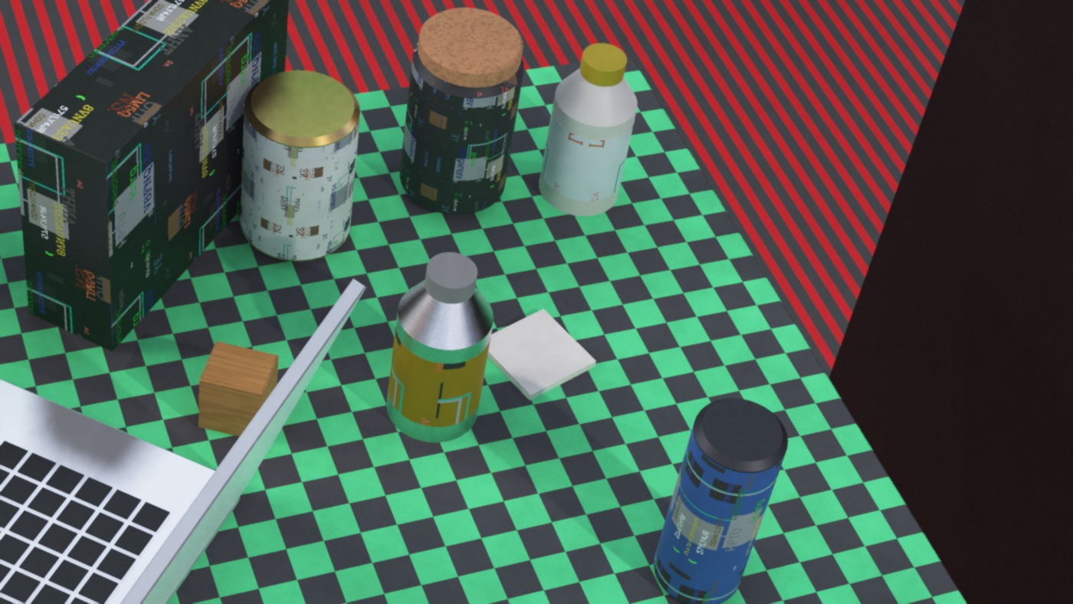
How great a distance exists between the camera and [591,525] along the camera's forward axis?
1.187 meters

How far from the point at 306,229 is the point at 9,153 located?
0.226 metres

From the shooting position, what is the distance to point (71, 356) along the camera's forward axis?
48.20 inches

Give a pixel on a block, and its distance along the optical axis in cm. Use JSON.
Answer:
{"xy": [234, 387], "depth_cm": 116.6}

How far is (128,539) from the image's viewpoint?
3.670 ft

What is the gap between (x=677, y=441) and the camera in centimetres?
124.3

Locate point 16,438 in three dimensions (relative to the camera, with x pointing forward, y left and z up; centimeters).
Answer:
(115.9, 30.8, -8.1)

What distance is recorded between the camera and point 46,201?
1163mm

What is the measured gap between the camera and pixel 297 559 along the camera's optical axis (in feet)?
3.741

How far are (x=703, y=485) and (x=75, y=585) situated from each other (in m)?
0.355

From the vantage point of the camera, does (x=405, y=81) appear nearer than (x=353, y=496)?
No

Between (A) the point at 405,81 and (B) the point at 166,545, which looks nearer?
(B) the point at 166,545

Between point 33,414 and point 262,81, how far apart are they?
259 millimetres

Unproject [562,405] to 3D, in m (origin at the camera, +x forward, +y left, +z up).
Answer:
(1.251, -0.017, -0.066)

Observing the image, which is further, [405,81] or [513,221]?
[405,81]

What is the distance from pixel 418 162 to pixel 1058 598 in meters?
0.699

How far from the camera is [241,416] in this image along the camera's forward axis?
1.182 m

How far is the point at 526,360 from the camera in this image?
1266mm
